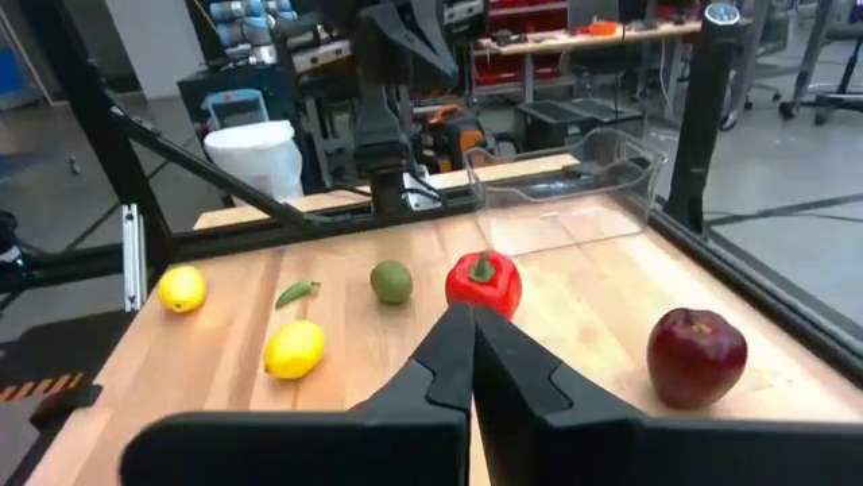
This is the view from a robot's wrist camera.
[request] bigger irl: the green lime at [391, 274] or the apple at [696, 346]? Answer in JSON.
[reply] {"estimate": "apple"}
[request] Please state how far the apple at [696, 346] has to travel left/right, up/down and forward/back, in directions relative to the camera, to get to the red pepper at [483, 281]. [centimetres] Count right and down and forward as positive. Answer in JSON.
[reply] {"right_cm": -15.3, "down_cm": -4.1, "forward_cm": 11.1}
[request] The green lime at [391, 274] is staying where it is; to get the apple at [696, 346] there, must it go farther from the camera or closer to it? Answer in JSON.
[reply] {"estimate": "farther"}
[request] In the photo, is the green lime at [391, 274] further right or further left than the apple at [696, 346]? Answer in JSON.
[reply] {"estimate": "left"}
